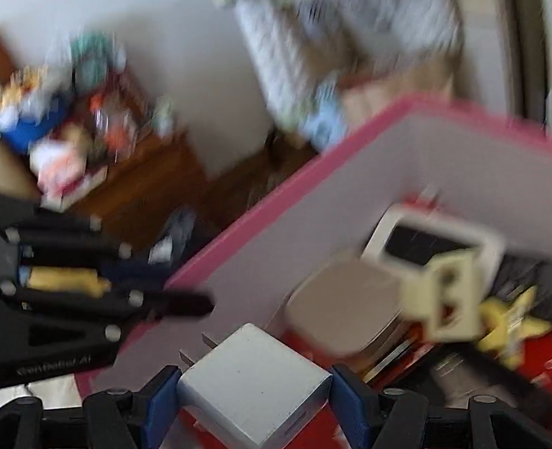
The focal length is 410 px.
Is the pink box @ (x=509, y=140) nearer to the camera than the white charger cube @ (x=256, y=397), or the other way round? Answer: the white charger cube
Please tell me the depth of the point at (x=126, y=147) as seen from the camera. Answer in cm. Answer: 107.0 cm
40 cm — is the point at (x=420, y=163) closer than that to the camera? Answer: yes
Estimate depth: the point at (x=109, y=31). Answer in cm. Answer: 119.6 cm
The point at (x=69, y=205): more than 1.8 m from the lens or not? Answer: no
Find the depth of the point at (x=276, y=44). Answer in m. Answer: 0.884 m
